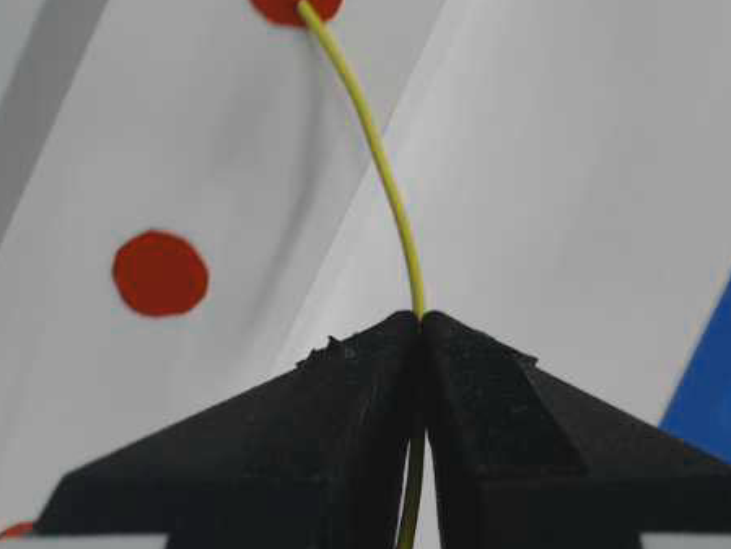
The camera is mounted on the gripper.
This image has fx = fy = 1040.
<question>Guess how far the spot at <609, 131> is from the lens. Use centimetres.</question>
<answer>21.8 centimetres</answer>
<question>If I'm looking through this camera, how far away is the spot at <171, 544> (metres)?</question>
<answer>0.070 metres</answer>
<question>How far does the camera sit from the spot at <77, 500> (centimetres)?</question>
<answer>7.5 centimetres</answer>
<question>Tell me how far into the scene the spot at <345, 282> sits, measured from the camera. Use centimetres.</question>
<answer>21.6 centimetres</answer>
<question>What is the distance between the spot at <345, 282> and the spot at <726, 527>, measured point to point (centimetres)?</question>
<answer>14.8 centimetres</answer>
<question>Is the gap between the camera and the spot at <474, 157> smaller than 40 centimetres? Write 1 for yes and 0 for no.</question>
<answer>1</answer>
